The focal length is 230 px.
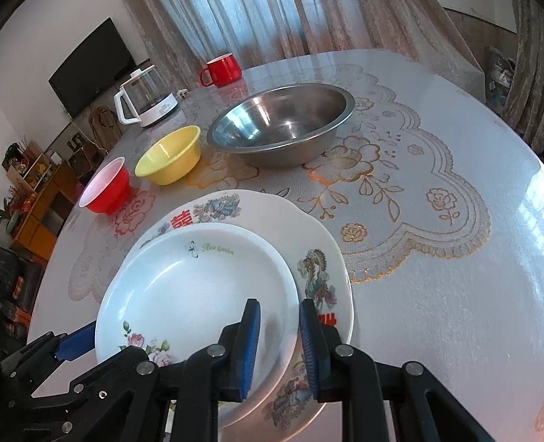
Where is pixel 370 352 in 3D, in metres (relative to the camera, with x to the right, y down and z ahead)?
(0.065, 0.086, 0.127)

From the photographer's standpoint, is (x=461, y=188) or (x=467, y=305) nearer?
(x=467, y=305)

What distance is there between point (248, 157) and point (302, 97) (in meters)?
0.133

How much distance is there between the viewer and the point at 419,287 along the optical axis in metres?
0.142

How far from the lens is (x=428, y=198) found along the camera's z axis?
0.609ft

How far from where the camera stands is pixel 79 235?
0.359 m

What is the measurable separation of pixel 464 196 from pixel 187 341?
0.908 ft

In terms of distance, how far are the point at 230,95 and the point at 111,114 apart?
2.109 metres

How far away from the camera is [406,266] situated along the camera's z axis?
15.5cm

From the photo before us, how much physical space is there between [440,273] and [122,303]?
10.01 inches

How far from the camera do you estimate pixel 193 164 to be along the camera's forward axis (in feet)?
1.046

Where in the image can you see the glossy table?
[493, 282]

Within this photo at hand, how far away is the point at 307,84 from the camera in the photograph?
0.287 metres

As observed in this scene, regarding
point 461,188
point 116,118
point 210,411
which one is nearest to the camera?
point 210,411

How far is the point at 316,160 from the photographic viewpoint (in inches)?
10.20

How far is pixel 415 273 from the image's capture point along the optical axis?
149 millimetres

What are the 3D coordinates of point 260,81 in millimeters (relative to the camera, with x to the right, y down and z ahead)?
(-33, -361, 526)

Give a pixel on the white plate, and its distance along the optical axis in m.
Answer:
(193, 293), 0.160 m

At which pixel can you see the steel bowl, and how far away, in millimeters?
(280, 122), 311 millimeters

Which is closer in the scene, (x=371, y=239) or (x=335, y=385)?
(x=335, y=385)
